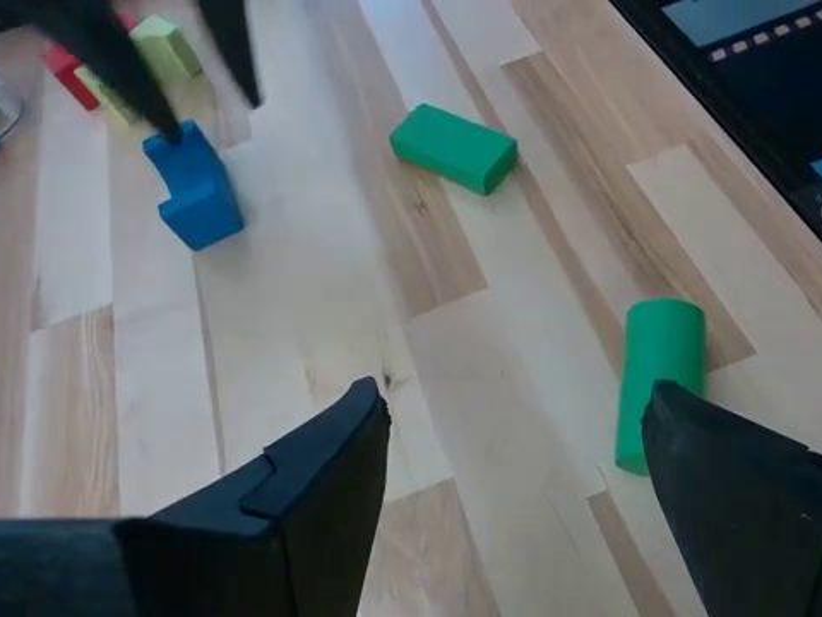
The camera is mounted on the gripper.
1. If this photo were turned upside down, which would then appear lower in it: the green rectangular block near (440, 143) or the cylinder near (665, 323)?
The green rectangular block
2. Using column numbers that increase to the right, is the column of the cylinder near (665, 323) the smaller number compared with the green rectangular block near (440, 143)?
No
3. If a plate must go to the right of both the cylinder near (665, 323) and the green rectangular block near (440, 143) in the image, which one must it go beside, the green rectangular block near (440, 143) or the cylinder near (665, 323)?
The cylinder
